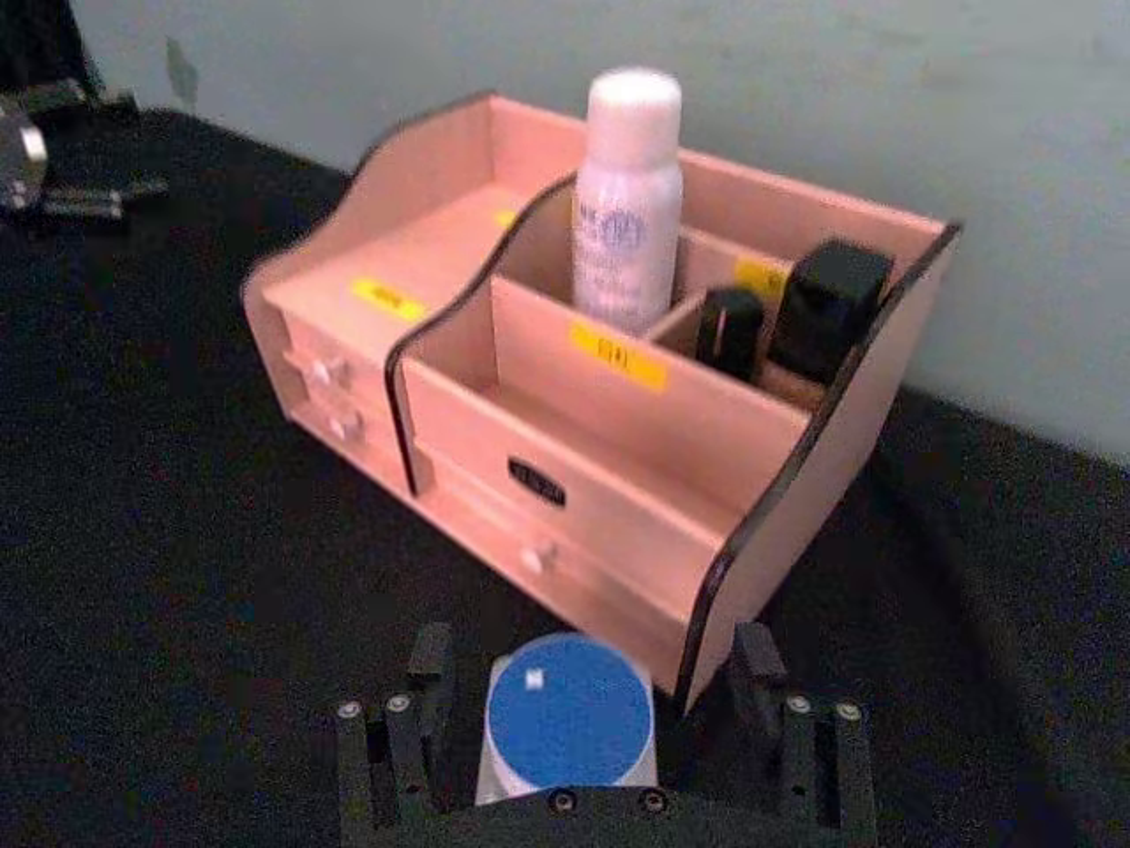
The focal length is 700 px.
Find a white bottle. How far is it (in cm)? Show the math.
Pixel: (629, 181)
Opposite edges: (577, 195), (680, 206)
Size in the image = √((680 - 577)² + (206 - 195)²) = 104 px
True size ≈ 4.2 cm
Depth = focal length × true size / size in the image = 700 × 4.2 / 104 = 28.3 cm
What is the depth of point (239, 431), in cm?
40.4
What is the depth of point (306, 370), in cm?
37.3
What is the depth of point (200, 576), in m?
0.328
